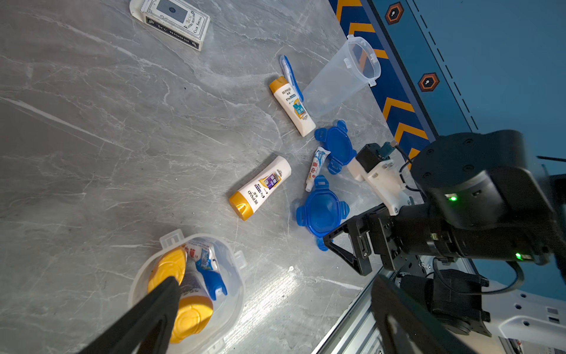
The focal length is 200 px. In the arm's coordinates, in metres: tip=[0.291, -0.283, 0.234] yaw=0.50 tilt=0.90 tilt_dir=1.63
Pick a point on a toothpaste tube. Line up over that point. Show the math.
Toothpaste tube: pixel (317, 167)
Spot straight below the gripper: (227, 267)
Error right in the picture ≈ 0.200 m
Error up in the picture ≈ 0.153 m
Picture right, in the arm's axes = (cos(yaw), sin(yaw)) = (cos(0.50), sin(0.50)) = (0.878, 0.479)
Picture up, in the arm's axes = (-sin(yaw), cos(yaw)) = (-0.479, 0.878)
Move = error right * picture right + error up * picture up = 0.200 * (0.878, 0.479) + 0.153 * (-0.479, 0.878) = (0.102, 0.230) m
Target = tip + move = (0.291, -0.283) + (0.102, 0.230) = (0.393, -0.053) m
Length of the move = sqrt(0.102^2 + 0.230^2) = 0.252 m
Lined up to begin with (within 0.02 m)? 0.252 >= 0.02, so no
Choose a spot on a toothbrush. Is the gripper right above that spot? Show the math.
Toothbrush: pixel (289, 75)
Spot straight below the gripper: (227, 267)
Error right in the picture ≈ 0.137 m
Error up in the picture ≈ 0.339 m
Picture right, in the arm's axes = (cos(yaw), sin(yaw)) = (cos(0.50), sin(0.50)) = (0.878, 0.479)
Picture up, in the arm's axes = (-sin(yaw), cos(yaw)) = (-0.479, 0.878)
Move = error right * picture right + error up * picture up = 0.137 * (0.878, 0.479) + 0.339 * (-0.479, 0.878) = (-0.042, 0.363) m
Target = tip + move = (0.291, -0.283) + (-0.042, 0.363) = (0.249, 0.080) m
Length of the move = sqrt((-0.042)^2 + 0.363^2) = 0.365 m
Lined up (within 0.02 m)? 0.365 >= 0.02, so no
